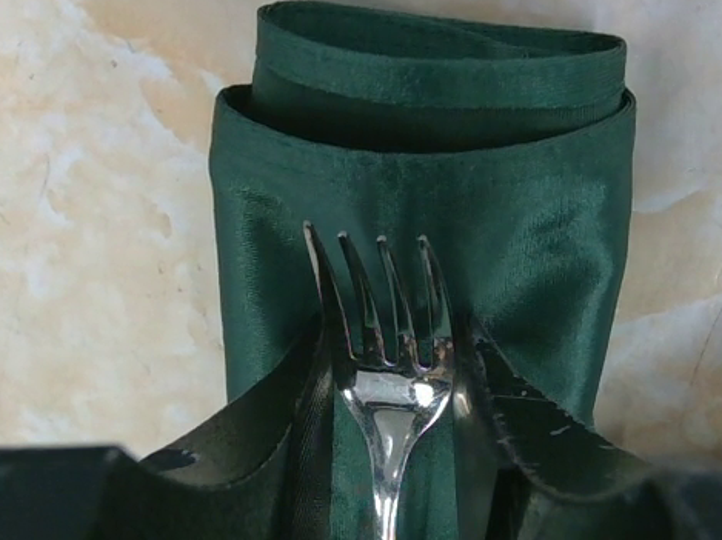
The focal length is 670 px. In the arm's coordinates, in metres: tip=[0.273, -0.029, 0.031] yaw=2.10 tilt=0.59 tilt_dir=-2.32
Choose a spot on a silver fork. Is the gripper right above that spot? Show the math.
Silver fork: pixel (394, 390)
Where the gripper would land: (398, 333)
Gap right in the picture ≈ 0.001 m
Gap up in the picture ≈ -0.009 m
Picture right, in the arm's axes = (cos(yaw), sin(yaw)) = (cos(2.10), sin(2.10)) = (-0.505, 0.863)
Picture up, in the arm's axes = (-sin(yaw), cos(yaw)) = (-0.863, -0.505)
Move = gap right × picture right + gap up × picture up = 0.001 × (-0.505, 0.863) + (-0.009) × (-0.863, -0.505) = (0.007, 0.005) m
Target = tip + move = (0.273, -0.029) + (0.007, 0.005) = (0.280, -0.024) m
Distance to move = √(0.007² + 0.005²) = 0.009 m
Lined up (within 0.02 m)? 0.009 < 0.02, so yes
